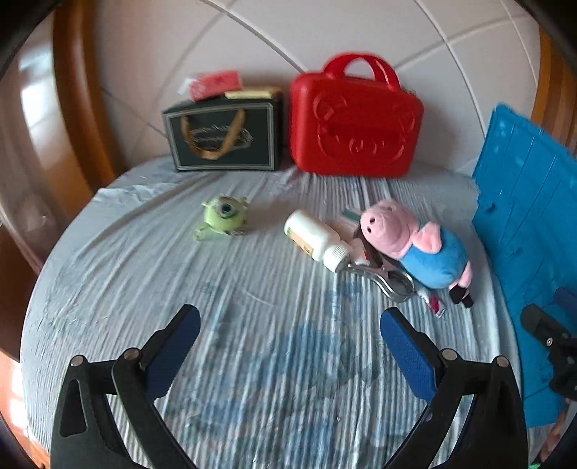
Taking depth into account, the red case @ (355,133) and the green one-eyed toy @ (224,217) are 12.3 inches apart.
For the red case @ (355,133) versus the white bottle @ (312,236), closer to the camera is the white bottle.
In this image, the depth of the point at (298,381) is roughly 8.8 inches.
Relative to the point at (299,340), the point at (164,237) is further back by 4.4 inches.
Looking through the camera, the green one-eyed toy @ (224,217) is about 13.5 inches away.
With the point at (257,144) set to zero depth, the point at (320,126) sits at -2.7 inches.
